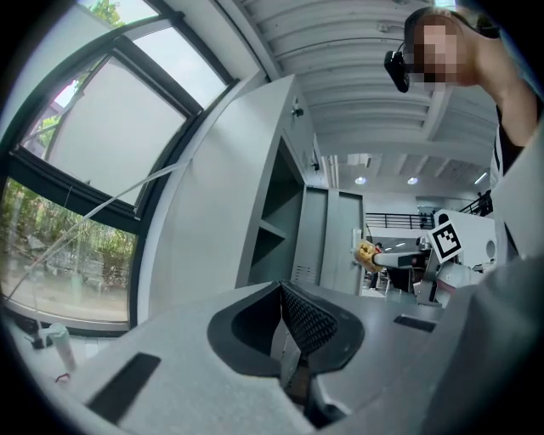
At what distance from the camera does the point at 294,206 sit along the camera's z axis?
51.4cm

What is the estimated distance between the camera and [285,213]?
20.55 inches

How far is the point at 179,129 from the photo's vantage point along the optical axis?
641 mm

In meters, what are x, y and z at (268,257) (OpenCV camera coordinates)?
(-0.032, 0.158, 0.488)

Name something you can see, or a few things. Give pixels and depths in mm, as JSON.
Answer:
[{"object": "packet", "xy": [367, 252], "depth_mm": 236}]

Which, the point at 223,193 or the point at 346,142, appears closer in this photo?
the point at 223,193

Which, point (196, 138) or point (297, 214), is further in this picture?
point (196, 138)

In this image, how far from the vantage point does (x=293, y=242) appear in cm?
46.8

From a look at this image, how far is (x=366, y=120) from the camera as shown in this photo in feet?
4.190

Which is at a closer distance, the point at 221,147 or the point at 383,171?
the point at 221,147

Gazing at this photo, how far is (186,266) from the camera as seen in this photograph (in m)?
0.248

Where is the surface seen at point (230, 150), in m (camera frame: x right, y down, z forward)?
(-0.127, -0.187, 0.325)

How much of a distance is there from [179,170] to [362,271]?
2.909 ft

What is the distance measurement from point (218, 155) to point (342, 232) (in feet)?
1.651

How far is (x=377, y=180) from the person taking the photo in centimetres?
449.4

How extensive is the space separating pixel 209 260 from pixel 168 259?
0.205 meters

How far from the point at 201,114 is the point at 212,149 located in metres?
0.636

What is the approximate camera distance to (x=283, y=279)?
438 mm
